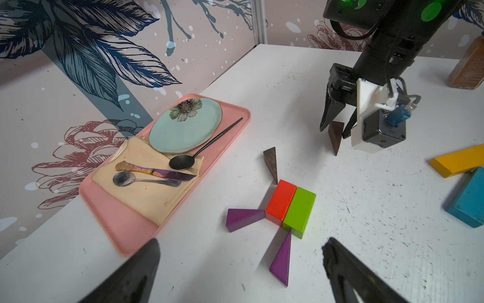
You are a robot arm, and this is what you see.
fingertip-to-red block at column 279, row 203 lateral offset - Right by 60 millimetres.
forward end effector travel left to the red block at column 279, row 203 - 137 millimetres.
